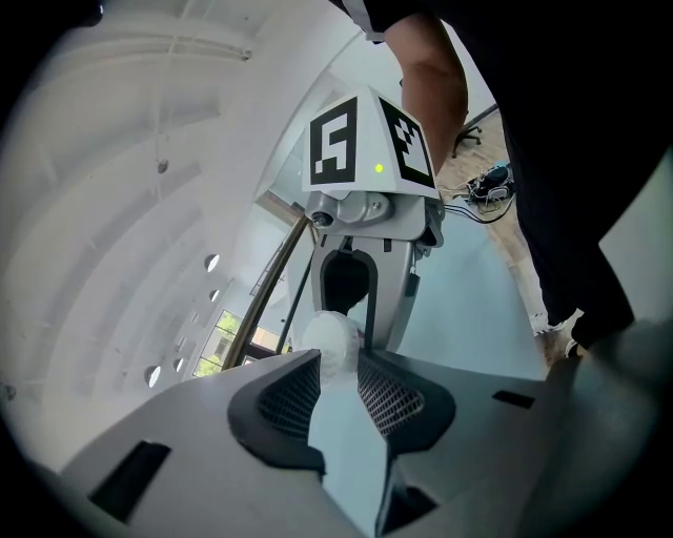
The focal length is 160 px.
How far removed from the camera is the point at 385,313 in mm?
116

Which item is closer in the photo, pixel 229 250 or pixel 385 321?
pixel 385 321

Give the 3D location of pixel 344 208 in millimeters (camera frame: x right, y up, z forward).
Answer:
(7, 50, 124)

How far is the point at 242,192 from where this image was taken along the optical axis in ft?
12.021

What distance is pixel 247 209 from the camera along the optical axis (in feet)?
13.495

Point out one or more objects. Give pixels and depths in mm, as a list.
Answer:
- lid (329, 345): 122 mm

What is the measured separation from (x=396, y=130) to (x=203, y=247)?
6.416 meters

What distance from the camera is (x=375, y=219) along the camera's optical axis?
11.4 centimetres

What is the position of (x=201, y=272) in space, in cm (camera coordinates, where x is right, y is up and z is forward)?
(-478.5, -9.7, 465.0)

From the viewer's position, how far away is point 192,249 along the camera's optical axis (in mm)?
3961

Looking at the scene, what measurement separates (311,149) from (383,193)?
0.237ft

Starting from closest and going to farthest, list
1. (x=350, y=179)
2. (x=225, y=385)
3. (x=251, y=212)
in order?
1. (x=225, y=385)
2. (x=350, y=179)
3. (x=251, y=212)

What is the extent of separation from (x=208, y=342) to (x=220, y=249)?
352.8 centimetres

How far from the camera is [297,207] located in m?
3.594

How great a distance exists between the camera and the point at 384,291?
11.7 centimetres

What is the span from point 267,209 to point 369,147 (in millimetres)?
5072

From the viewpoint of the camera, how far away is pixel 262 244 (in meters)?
5.080
